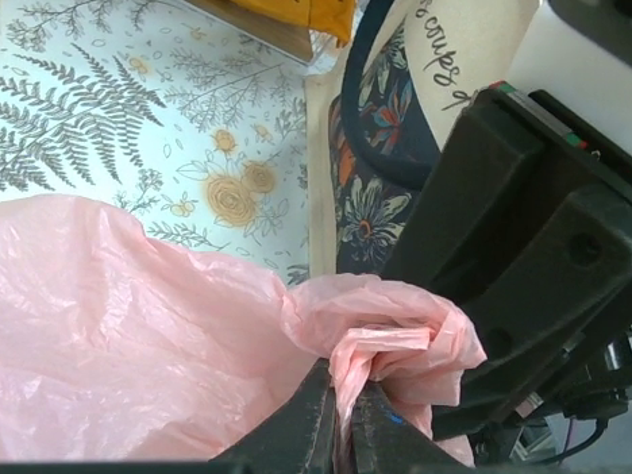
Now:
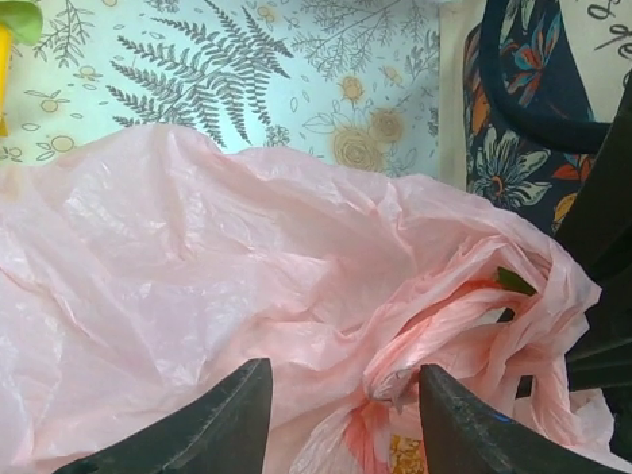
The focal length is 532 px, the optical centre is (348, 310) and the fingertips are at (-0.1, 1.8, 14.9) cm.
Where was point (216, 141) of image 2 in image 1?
[85, 179]
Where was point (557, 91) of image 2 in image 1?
[412, 144]
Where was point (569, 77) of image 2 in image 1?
[422, 132]
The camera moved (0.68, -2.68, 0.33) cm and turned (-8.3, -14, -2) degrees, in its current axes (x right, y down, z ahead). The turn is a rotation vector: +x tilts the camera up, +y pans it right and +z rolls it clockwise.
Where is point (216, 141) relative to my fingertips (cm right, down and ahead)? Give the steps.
In image 1: (85, 179)
Lens distortion: small
Without the rotation = (85, 179) rotated by (8.3, 14, 2) degrees = (230, 102)
Parallax in y = 102 − 141 = -39 px
Pixels from centre = 102 − 310 = -208 px
Depth = (focal length × move down − pixels from centre × move ahead) / parallax = (532 × (-2.68) − (-208) × 0.33) / (-39) = (-1425.76 − (-68.64)) / (-39) = -1357.12 / (-39) = 34.8 cm
Right of the camera = (x − centre x) × depth / focal length = (216 − 348) × 34.8 / 532 = -8.6 cm
Down from the camera = (y − centre y) × depth / focal length = (141 − 310) × 34.8 / 532 = -11.1 cm
Offset = (right, down, depth) − fingertips = (-8.6, -11.1, 34.8) − (-0.1, 1.8, 14.9) = (-8.5, -12.9, 19.9) cm
Between the fingers? no
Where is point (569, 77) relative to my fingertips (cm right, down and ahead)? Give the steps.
In image 1: (422, 132)
Lens distortion: small
Without the rotation = (422, 132) rotated by (8.3, 14, 2) degrees = (581, 30)
Parallax in y = 30 − 77 = -47 px
Pixels from centre = 30 − 310 = -280 px
Depth = (focal length × move down − pixels from centre × move ahead) / parallax = (532 × (-2.68) − (-280) × 0.33) / (-47) = (-1425.76 − (-92.4)) / (-47) = -1333.36 / (-47) = 28.4 cm
Right of the camera ≈ 12.0 cm
Down from the camera ≈ -12.6 cm
Offset = (right, down, depth) − fingertips = (12.0, -12.6, 28.4) − (-0.1, 1.8, 14.9) = (12.1, -14.4, 13.5) cm
Between the fingers? no
